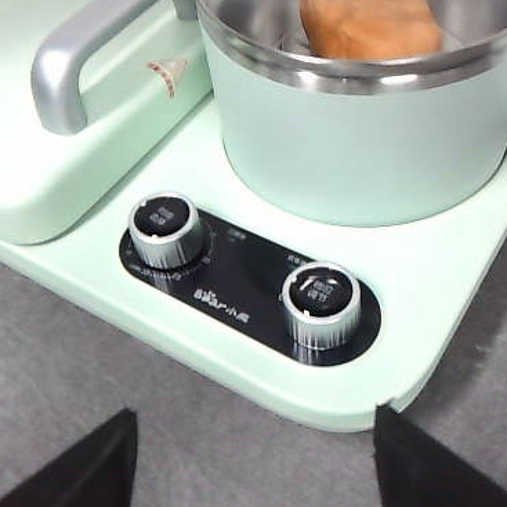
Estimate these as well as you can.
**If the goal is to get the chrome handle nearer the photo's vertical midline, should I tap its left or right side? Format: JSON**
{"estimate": "left"}

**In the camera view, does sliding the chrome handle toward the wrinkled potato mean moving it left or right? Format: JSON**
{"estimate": "right"}

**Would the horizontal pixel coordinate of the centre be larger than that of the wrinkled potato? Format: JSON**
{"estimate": "no"}

